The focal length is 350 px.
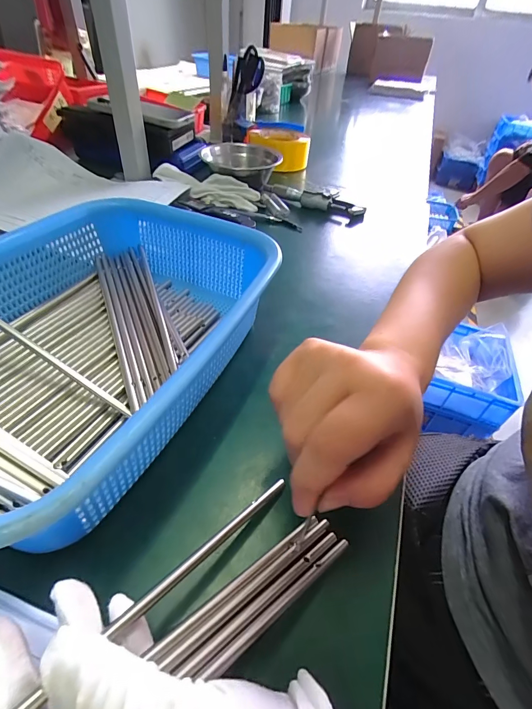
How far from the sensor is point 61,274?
325 mm

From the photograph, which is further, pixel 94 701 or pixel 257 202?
pixel 257 202

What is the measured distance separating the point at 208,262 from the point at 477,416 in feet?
2.736

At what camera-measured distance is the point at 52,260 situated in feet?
1.031

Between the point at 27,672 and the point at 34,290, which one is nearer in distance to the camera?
the point at 27,672

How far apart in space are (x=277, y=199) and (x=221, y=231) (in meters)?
0.243

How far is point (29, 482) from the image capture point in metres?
0.194

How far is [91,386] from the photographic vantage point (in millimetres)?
237

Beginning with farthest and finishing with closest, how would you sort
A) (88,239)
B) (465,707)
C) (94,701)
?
(88,239)
(465,707)
(94,701)

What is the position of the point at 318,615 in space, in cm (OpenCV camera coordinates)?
(2.7, 13.5, 18.3)

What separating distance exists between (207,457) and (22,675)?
0.439 feet

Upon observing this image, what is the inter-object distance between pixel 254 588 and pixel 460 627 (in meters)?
0.189

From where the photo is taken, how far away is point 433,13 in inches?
65.70

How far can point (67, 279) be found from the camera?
331 millimetres

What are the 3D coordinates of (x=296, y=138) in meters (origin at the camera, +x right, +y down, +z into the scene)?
(0.057, -0.406, 0.664)

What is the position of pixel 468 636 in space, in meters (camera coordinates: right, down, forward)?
(0.143, 0.199, 0.250)

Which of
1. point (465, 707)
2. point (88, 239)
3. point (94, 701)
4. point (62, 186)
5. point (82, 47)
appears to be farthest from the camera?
point (82, 47)

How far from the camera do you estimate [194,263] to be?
0.354 m

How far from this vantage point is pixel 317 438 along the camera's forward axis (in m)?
0.156

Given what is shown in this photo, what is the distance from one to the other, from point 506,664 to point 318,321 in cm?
28.5

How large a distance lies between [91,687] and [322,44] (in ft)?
7.621

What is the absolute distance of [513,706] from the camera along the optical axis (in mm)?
231

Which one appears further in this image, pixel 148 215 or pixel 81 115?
pixel 81 115
